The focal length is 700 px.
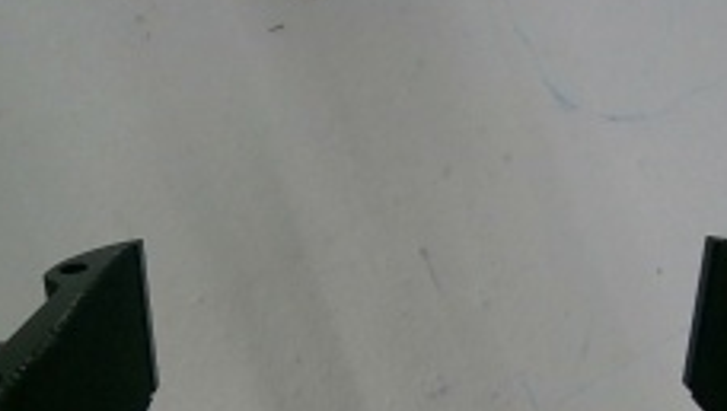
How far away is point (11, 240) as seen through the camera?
7.83 inches

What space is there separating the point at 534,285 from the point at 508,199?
0.03 m

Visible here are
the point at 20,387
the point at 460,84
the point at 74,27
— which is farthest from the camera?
the point at 460,84

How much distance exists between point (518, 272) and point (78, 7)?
161 millimetres

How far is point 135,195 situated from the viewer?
208 mm

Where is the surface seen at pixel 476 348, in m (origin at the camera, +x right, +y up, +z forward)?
(0.037, -0.047, 0.225)

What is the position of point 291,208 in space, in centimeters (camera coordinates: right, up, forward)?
(-2.2, -0.1, 21.7)

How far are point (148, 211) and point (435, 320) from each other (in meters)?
0.10

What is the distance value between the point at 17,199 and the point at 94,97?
0.04 metres

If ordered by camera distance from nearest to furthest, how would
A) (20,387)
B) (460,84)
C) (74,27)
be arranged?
1. (20,387)
2. (74,27)
3. (460,84)

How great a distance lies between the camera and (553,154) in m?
0.24

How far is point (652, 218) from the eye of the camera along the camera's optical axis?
0.797 feet

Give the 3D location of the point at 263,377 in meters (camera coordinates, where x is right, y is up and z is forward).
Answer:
(-0.031, -0.053, 0.210)

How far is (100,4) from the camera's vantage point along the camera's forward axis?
0.21 meters

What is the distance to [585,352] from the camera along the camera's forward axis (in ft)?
0.76

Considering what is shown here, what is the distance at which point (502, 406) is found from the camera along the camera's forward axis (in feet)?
0.74

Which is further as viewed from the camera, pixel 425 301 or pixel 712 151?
pixel 712 151

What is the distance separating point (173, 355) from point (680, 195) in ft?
0.59

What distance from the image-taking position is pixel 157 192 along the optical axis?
8.23 inches

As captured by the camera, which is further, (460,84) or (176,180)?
(460,84)

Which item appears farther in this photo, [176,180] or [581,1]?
[581,1]

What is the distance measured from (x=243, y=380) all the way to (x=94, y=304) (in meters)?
0.13

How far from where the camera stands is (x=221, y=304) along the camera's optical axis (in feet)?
0.69
